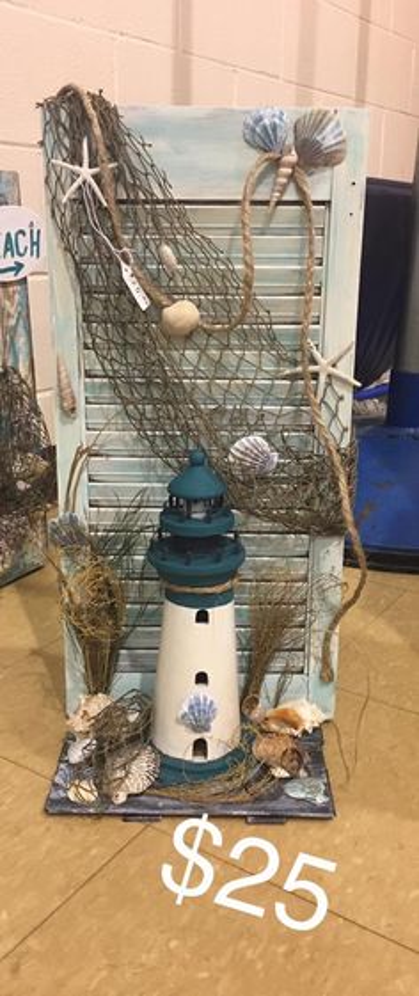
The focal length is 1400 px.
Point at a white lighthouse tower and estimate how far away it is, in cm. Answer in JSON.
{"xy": [197, 624], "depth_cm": 149.8}
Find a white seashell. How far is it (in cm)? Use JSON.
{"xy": [283, 176], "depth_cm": 146.1}
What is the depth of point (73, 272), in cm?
150.1
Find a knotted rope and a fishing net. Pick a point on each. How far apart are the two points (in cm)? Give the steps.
Knotted rope: at (240, 318), depth ≈ 150.1 cm
Fishing net: at (203, 361), depth ≈ 153.7 cm
Offset across the image ≈ 5.8 cm
Depth offset = 153.7 - 150.1 = 3.6 cm
Total distance = sqrt(offset across the image^2 + depth offset^2) = sqrt(5.8^2 + 3.6^2) = 6.8 cm
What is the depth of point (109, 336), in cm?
152.3
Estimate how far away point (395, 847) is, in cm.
144.9
